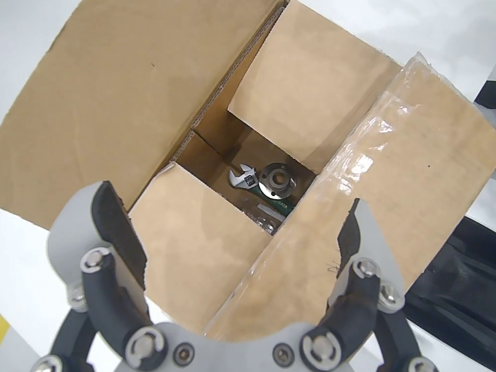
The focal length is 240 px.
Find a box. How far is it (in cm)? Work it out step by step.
Pixel: (184, 69)
Edge pixels: (59, 35), (420, 272)
Size in pixels = sqrt((420 - 59)**2 + (272 - 35)**2) = 432 px
True size ~ 34.3 cm
Depth = focal length * true size / size in pixels = 240 * 34.3 / 432 = 19.1 cm
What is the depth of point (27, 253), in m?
0.433
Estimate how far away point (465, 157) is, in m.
0.184
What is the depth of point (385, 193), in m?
0.192
